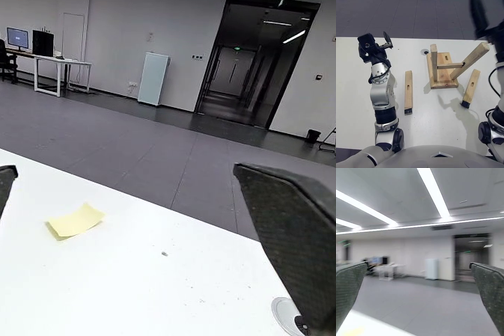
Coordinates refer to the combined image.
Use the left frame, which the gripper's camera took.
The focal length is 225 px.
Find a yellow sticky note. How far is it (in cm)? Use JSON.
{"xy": [76, 220], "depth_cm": 41.0}
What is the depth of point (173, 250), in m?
0.386
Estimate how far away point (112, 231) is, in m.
0.402
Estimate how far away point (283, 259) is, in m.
0.069
